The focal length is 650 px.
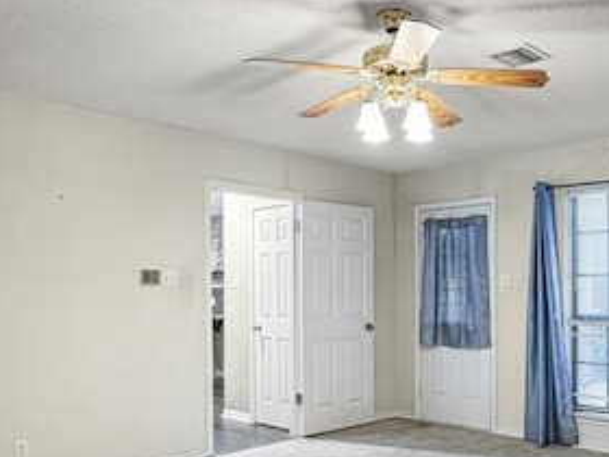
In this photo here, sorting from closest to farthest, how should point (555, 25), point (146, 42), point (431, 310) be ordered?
point (555, 25)
point (146, 42)
point (431, 310)

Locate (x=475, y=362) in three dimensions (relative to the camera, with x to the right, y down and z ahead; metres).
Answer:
(1.59, 1.24, 5.78)

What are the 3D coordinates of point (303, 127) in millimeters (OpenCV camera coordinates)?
(24, -722, 4945)

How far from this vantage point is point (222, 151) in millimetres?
5380

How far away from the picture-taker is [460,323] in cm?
592

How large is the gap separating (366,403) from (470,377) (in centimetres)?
105

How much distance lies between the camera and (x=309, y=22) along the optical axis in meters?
3.09

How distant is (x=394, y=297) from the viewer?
6.55 metres

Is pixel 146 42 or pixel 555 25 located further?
pixel 146 42

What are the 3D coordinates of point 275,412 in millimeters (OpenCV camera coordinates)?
(-252, 1705, 5985)

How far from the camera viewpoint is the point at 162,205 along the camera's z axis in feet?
16.4

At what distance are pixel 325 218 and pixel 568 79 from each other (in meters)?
2.80

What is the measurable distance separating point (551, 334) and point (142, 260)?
319cm

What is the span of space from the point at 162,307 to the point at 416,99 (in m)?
2.71

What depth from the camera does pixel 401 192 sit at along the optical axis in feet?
21.7

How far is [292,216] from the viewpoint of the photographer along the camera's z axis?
19.1 ft

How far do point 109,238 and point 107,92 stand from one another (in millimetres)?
996

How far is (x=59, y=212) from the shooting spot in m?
4.53

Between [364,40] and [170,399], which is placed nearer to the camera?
[364,40]

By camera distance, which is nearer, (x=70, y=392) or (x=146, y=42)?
(x=146, y=42)

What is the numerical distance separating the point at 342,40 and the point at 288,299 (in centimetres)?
298

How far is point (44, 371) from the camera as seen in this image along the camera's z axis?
437 centimetres

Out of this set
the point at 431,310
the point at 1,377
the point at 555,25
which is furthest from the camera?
the point at 431,310
